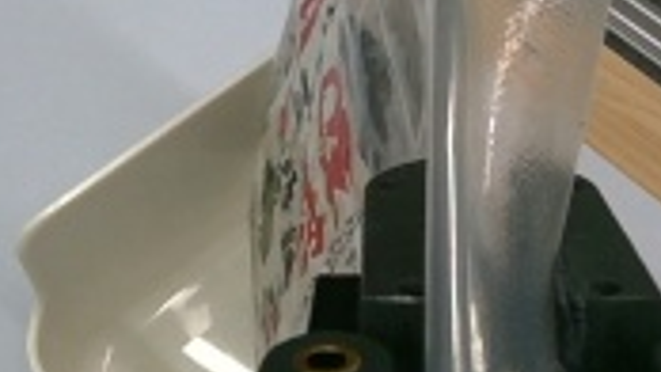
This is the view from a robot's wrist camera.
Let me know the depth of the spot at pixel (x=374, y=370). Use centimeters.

Somewhere near 7.2 cm.

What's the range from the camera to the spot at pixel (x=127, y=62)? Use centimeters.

It's about 39.1 cm away.

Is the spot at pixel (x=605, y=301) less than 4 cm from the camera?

Nope

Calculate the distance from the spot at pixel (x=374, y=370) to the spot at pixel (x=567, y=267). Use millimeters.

Straight line: 24 mm.

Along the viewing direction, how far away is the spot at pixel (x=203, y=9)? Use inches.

Approximately 16.1 in.

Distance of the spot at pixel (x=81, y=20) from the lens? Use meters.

Estimated at 0.403 m.

